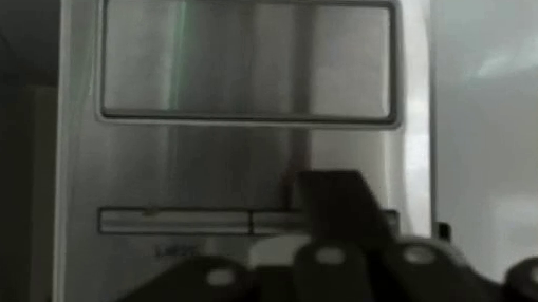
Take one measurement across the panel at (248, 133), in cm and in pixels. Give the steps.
True size ≈ 8.5 cm
Edges: (57, 129), (431, 137)
Size in the image = √((431 − 57)² + (137 − 129)²) = 374 px
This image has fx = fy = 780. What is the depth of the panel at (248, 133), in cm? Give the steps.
Distance = focal length × true size ÷ size in the image = 780 × 8.5 ÷ 374 = 17.7 cm
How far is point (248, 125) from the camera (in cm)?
17.4
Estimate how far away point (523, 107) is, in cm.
21.3
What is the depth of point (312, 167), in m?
0.175
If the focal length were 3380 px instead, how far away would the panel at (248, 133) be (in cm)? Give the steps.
Distance = focal length × true size ÷ size in the image = 3380 × 8.5 ÷ 374 = 76.8 cm
